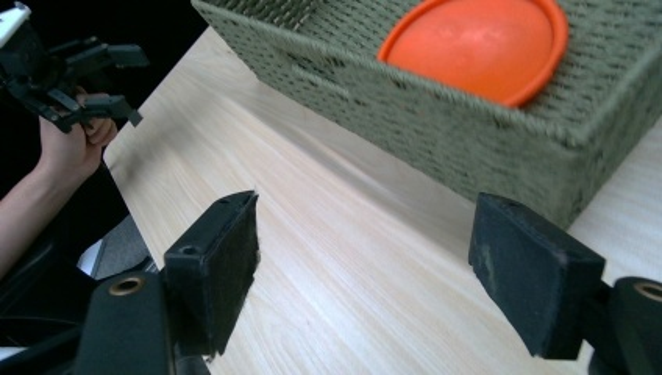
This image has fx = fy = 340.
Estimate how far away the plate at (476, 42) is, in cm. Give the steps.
Physical size ≈ 14.6 cm
Edges: (378, 53), (562, 53)
Size in the image = 562 - 378 = 184 px
Depth = focal length × physical size / size in the image = 340 × 14.6 / 184 = 27.0 cm
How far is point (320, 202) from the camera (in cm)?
31.4
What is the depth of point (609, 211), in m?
0.205
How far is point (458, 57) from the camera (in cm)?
28.5
